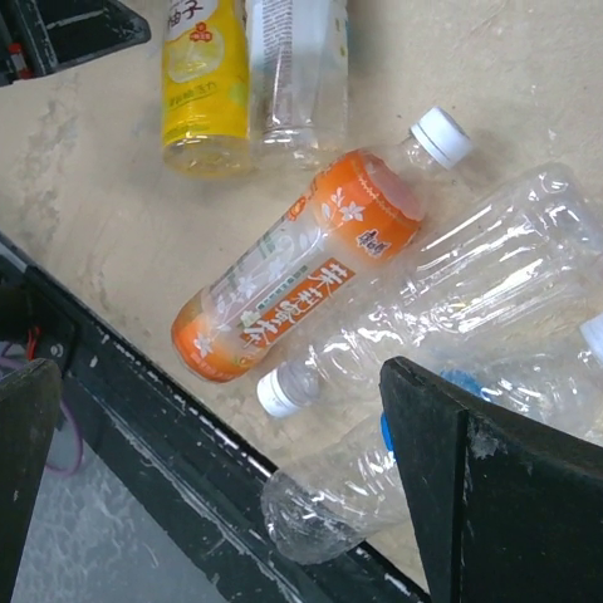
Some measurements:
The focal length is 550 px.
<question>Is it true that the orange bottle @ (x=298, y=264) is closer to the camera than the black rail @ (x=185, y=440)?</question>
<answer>yes</answer>
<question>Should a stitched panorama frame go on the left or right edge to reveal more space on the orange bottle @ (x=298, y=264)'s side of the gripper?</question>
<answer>right</answer>
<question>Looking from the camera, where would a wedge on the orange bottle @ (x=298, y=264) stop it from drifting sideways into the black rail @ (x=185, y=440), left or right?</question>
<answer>left</answer>
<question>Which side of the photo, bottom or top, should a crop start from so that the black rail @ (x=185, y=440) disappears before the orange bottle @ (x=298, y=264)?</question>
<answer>bottom</answer>
